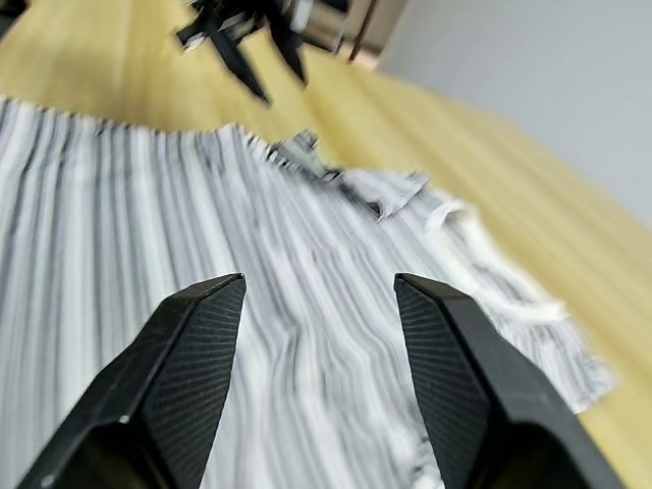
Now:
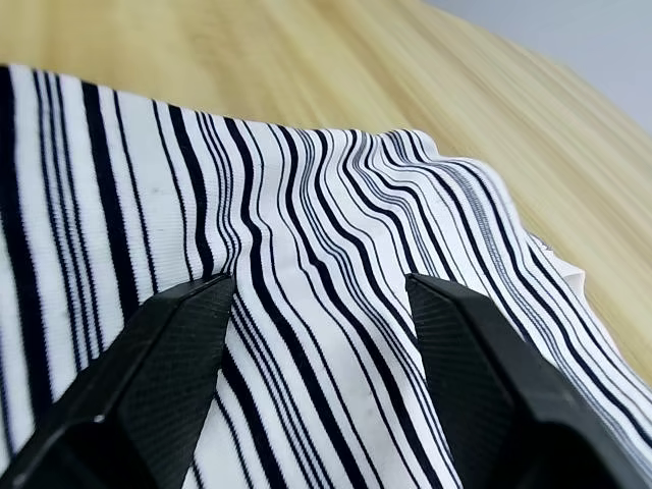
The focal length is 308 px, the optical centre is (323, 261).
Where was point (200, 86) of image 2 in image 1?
[196, 114]
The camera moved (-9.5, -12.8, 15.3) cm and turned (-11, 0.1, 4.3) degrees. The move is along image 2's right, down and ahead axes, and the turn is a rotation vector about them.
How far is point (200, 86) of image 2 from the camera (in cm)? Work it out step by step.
In image 1: (196, 114)
Lens distortion: small
Without the rotation = (196, 114) rotated by (11, -0.1, -4.3) degrees = (166, 45)
Parallax in y = 45 - 86 = -41 px
Pixels from centre = 45 - 261 = -216 px
Depth = (focal length * move down - pixels from centre * move ahead) / parallax = (308 * (-12.8) - (-216) * 15.3) / (-41) = (-3942.4 - (-3304.8)) / (-41) = -637.6 / (-41) = 15.6 cm
